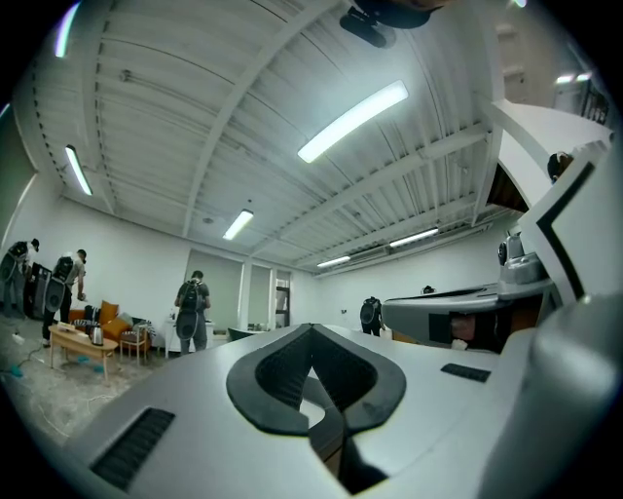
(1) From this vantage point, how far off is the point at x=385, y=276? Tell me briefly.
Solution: The camera is 4.36 metres from the point at x=385, y=276.
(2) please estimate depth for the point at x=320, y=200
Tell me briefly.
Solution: It's about 2.43 metres away.
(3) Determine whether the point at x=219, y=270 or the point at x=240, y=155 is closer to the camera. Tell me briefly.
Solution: The point at x=240, y=155 is nearer the lens.
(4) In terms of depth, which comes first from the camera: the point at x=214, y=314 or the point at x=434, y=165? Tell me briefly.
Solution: The point at x=434, y=165, it seems.
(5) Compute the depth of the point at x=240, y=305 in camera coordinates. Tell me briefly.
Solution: 3.72 metres, roughly.
